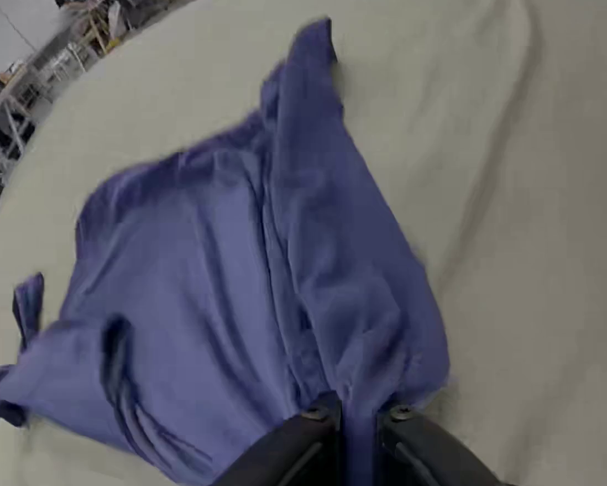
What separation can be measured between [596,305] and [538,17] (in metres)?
0.41

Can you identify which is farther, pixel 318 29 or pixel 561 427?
pixel 318 29

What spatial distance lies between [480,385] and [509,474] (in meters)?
0.06

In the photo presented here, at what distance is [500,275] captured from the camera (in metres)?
0.17

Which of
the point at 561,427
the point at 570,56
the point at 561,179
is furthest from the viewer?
the point at 570,56

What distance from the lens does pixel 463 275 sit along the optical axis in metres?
0.18

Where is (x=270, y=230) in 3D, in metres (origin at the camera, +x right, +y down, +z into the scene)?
(-0.019, -0.007, 0.180)

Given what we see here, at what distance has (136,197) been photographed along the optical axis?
290 mm

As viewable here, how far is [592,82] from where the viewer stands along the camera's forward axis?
0.21 metres

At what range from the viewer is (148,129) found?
43.4cm

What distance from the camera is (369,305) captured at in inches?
5.20

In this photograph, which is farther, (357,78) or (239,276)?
(357,78)

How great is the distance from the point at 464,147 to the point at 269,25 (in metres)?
0.43

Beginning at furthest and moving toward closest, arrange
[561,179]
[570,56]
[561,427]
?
[570,56] > [561,179] > [561,427]

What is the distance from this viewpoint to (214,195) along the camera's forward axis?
220mm

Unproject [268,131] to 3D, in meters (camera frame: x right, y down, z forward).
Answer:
(-0.027, -0.081, 0.222)

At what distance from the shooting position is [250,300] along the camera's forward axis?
0.17 metres

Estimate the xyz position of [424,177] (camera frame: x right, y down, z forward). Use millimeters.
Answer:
(93, -52, 228)

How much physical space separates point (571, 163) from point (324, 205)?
0.21 metres

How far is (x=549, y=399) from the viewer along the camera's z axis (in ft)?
0.43

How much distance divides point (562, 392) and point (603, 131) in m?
0.23

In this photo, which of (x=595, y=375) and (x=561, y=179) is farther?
(x=561, y=179)

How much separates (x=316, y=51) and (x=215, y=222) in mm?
156
